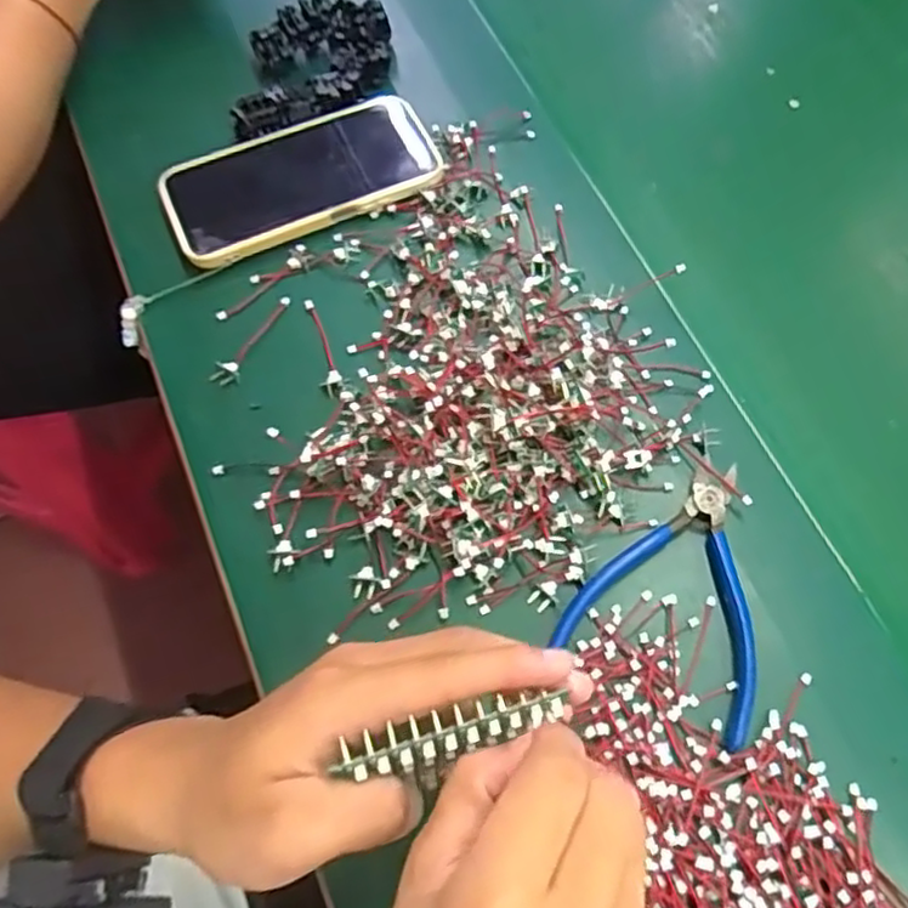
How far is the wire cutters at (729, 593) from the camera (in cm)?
38.6
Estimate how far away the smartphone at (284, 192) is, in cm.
48.2
